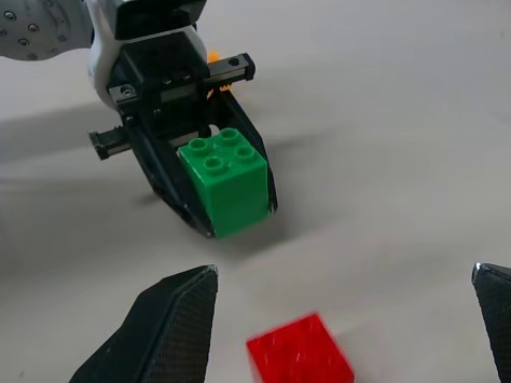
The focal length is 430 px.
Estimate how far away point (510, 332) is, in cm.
8.5
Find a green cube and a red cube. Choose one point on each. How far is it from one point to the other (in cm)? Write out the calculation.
Green cube: pixel (228, 171), depth ≈ 19.1 cm
Red cube: pixel (302, 372), depth ≈ 14.8 cm
Offset across the image ≈ 8.3 cm
Depth offset = 19.1 - 14.8 = 4.3 cm
Straight-line distance = sqrt(offset across the image^2 + depth offset^2) = sqrt(8.3^2 + 4.3^2) = 9.3 cm
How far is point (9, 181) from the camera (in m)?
0.297
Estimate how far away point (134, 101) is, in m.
0.210
